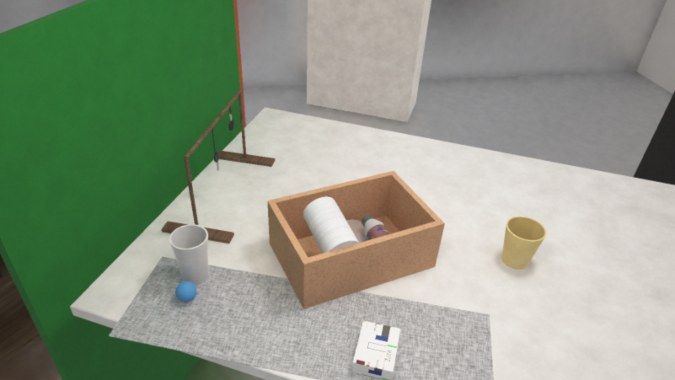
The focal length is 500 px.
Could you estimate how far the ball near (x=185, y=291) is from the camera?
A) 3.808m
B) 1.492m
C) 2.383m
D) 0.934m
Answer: D
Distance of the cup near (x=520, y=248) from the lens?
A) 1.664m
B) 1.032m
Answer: B
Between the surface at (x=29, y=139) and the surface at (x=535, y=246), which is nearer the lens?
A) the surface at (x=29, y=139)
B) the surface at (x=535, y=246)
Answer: A
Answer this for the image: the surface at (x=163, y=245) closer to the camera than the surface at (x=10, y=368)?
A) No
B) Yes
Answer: B
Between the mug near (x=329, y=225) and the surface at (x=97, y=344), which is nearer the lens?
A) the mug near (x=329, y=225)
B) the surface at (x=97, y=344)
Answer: A
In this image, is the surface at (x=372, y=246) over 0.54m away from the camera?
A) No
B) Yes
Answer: B
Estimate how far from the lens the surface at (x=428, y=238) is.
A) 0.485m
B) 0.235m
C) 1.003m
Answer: C
